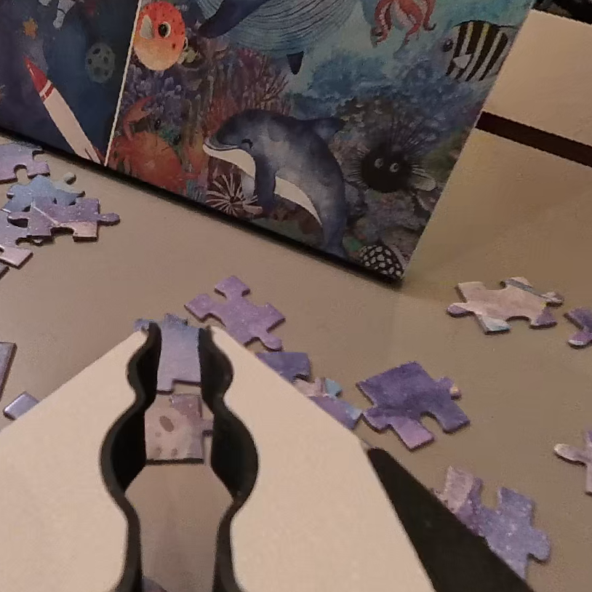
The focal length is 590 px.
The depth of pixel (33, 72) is 0.292 m.
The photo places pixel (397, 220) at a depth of 0.259 m.
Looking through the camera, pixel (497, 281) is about 0.279 m away.
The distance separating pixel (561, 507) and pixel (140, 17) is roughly 0.258 m.
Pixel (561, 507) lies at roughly 0.204 m from the camera.
